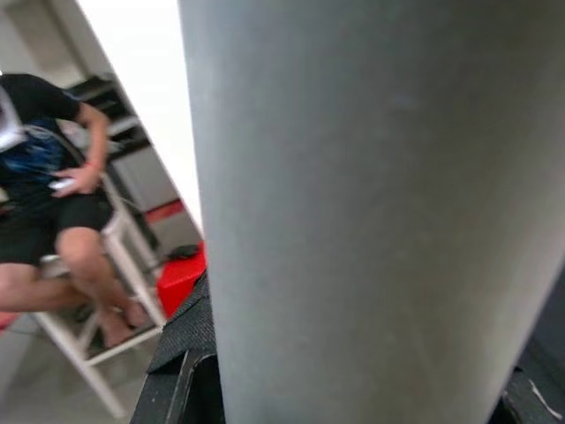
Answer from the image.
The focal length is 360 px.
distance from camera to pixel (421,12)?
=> 1.3 inches.
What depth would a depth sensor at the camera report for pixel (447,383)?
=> 2.0 inches.
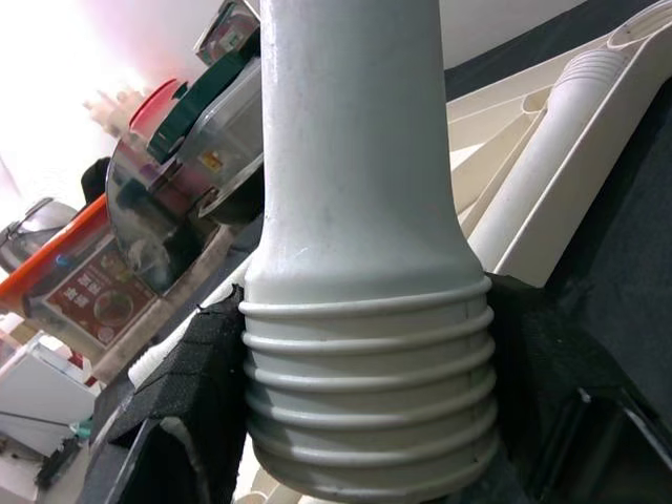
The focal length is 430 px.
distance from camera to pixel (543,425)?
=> 2.6 inches.
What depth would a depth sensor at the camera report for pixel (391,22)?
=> 2.9 inches.
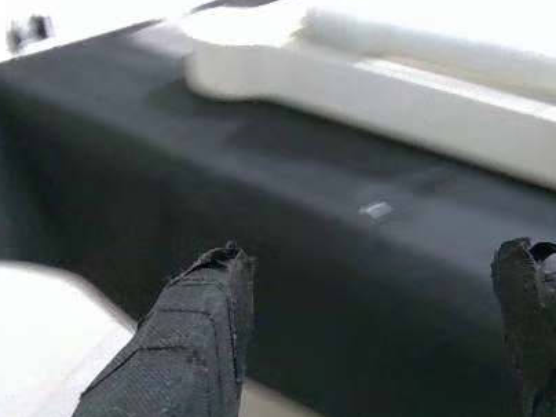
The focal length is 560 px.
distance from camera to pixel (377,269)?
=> 9.2 inches.
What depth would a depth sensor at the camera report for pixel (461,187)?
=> 10.7 inches.
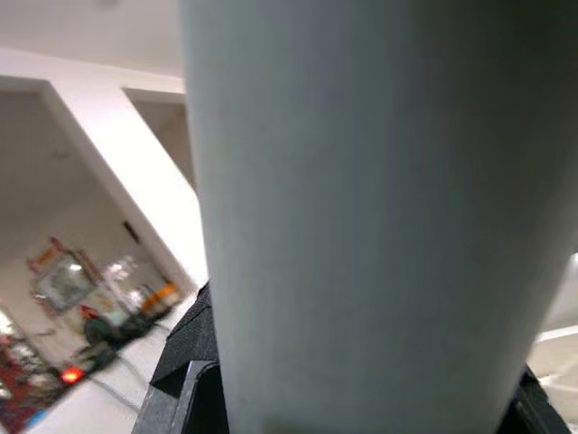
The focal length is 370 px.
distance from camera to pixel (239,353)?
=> 2.4 inches.
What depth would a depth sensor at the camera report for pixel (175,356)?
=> 2.8 inches.
